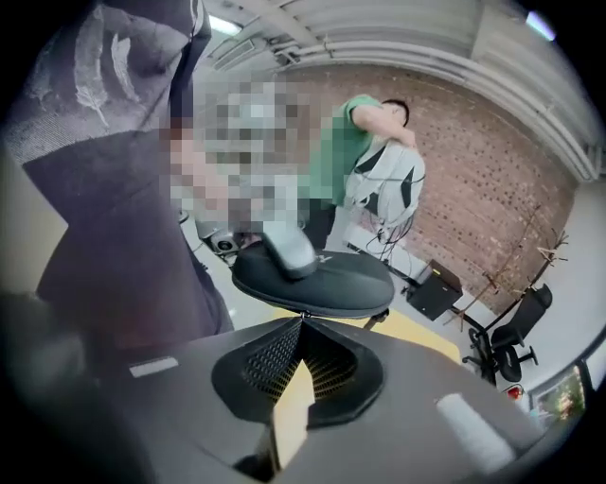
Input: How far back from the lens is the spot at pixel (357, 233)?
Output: 192.9 centimetres
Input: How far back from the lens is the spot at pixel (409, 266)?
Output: 162.5 centimetres
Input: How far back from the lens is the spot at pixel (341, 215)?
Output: 135.4 centimetres
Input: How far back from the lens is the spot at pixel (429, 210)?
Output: 128.3 centimetres
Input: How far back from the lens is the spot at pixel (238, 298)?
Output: 111.1 centimetres
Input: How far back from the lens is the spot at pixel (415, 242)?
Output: 149.8 centimetres
